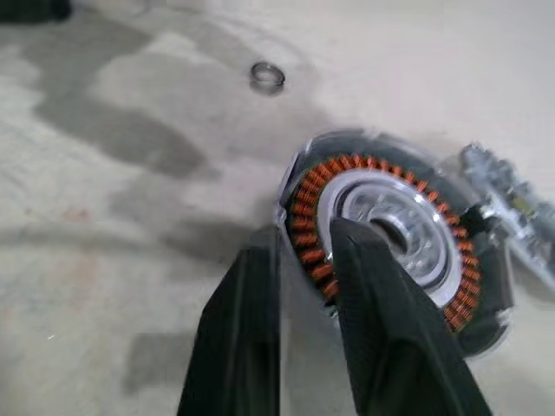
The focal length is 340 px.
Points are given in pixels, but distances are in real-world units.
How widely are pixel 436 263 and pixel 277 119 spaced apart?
0.109 m

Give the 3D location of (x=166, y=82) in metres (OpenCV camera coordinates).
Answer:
(-0.056, -0.065, 0.180)

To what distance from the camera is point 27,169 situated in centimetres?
13.7

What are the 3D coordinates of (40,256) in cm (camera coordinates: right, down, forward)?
(-8.3, 1.7, 12.0)

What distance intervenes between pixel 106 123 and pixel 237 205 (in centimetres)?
7.2

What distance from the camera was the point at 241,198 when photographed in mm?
154

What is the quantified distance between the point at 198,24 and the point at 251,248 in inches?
7.37

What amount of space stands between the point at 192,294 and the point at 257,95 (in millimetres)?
120

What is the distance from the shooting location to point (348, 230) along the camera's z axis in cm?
8.6

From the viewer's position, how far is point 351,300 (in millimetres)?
76

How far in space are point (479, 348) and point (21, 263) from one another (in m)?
0.164

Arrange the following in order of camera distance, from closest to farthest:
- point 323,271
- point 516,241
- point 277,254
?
point 277,254 < point 323,271 < point 516,241

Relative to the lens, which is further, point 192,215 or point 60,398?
point 192,215

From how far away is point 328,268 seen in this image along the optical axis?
11.4 centimetres

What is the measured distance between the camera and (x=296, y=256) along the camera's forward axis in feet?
0.385

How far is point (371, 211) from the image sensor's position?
0.140 meters

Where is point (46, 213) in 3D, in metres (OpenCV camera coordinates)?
(-0.086, 0.003, 0.129)

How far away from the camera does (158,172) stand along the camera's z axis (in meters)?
0.151

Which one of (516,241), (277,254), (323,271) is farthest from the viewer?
(516,241)

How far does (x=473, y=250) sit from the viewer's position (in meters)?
0.144

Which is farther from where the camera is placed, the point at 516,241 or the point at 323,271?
the point at 516,241
